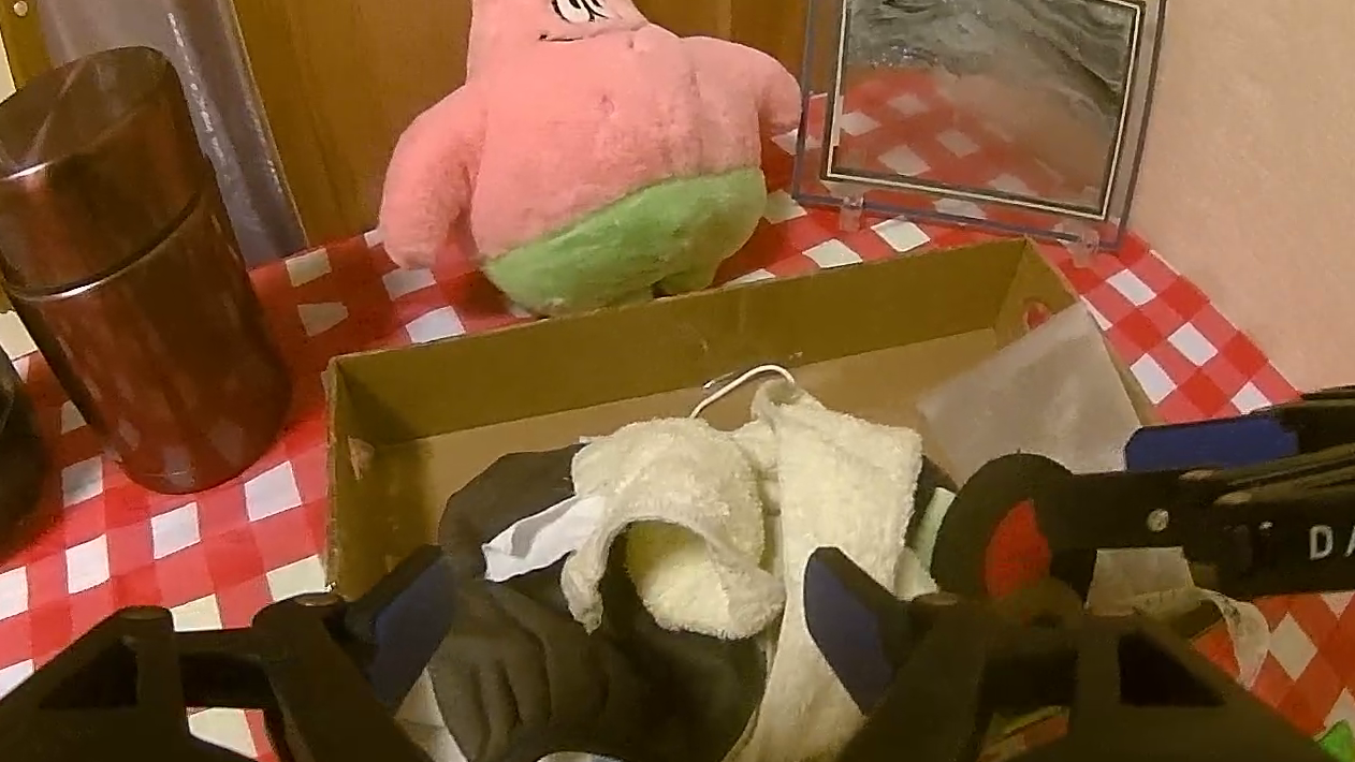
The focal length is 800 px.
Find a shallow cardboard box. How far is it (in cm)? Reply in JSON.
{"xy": [654, 343], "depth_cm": 36.0}
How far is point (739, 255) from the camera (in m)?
0.451
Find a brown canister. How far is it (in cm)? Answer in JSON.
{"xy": [128, 290], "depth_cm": 27.5}
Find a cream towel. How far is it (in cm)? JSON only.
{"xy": [740, 483], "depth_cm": 22.9}
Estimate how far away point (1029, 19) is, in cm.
38.9
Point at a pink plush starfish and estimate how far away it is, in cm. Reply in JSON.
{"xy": [589, 118], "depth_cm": 34.0}
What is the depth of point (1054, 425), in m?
0.308
